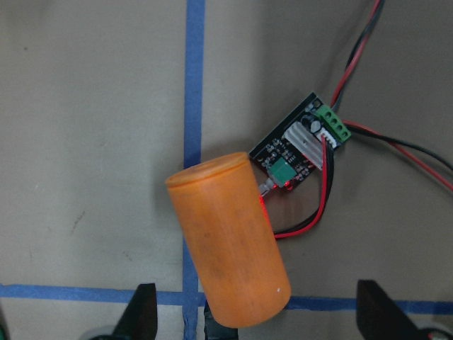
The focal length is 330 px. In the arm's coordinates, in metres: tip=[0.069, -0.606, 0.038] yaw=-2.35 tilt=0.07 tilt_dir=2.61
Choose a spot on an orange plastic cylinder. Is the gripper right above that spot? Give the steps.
Orange plastic cylinder: at (214, 194)
Where the gripper would land: (252, 279)
Gap right in the image: about -0.018 m
Gap up in the image: about 0.045 m
Image right, in the arm's axes = (cos(yaw), sin(yaw)) = (cos(-2.35), sin(-2.35)) = (-0.703, -0.711)
Image up, in the arm's axes = (-sin(yaw), cos(yaw)) = (0.711, -0.703)
Move = gap right * image right + gap up * image up = -0.018 * (-0.703, -0.711) + 0.045 * (0.711, -0.703) = (0.045, -0.019) m
New position = tip + move = (0.069, -0.606) + (0.045, -0.019) = (0.114, -0.625) m
Length of the move = sqrt(0.045^2 + (-0.019)^2) = 0.049 m
Lined up (within 0.02 m)? 0.049 >= 0.02, so no
